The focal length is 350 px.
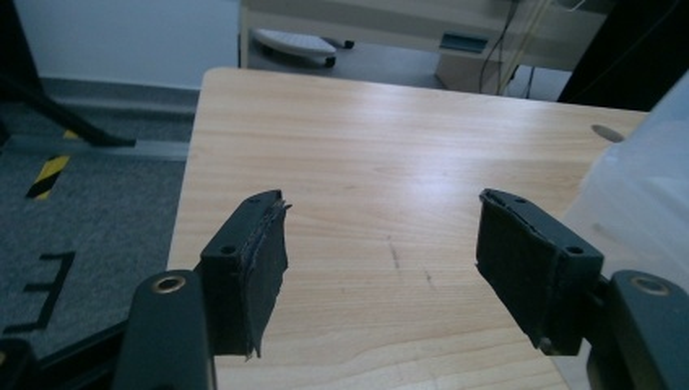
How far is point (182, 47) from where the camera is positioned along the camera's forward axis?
122.6cm

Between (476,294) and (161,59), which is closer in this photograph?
(476,294)

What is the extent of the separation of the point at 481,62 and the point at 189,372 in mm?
1885

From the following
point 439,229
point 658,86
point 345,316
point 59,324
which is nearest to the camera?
point 345,316

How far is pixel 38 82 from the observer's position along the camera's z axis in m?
1.086

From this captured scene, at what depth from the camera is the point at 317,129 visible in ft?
1.165

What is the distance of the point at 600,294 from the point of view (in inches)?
2.76

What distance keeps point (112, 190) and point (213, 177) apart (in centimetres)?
90.9

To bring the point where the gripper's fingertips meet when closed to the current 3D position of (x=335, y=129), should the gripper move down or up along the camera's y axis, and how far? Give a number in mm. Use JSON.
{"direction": "up", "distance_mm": 73}

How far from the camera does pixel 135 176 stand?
105.4 cm

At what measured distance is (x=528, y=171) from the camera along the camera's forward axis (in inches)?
14.95

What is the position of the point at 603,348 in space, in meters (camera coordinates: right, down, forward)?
(0.049, 0.029, 0.065)

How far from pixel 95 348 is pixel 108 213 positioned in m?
1.052

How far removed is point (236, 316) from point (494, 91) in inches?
70.17

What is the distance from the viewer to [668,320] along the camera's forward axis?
0.055m

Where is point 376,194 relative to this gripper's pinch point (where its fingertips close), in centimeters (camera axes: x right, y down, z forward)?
(1.7, -0.6, 18.8)

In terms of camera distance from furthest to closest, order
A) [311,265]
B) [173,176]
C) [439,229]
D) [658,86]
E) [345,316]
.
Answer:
1. [658,86]
2. [173,176]
3. [439,229]
4. [311,265]
5. [345,316]

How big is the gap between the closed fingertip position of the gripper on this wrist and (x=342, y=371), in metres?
0.117

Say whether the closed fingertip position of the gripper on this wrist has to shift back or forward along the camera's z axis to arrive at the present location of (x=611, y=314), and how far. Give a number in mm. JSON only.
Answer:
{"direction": "back", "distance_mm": 50}

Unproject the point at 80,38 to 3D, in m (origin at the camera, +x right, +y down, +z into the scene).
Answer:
(-0.862, -0.509, 1.142)

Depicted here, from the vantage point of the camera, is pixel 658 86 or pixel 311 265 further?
pixel 658 86

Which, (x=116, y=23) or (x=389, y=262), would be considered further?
(x=116, y=23)

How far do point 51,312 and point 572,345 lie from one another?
959mm

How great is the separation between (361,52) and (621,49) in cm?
127.1

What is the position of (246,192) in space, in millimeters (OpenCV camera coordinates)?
(-75, -1, 270)

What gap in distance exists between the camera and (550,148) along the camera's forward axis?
431 millimetres

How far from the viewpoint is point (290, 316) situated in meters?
0.205
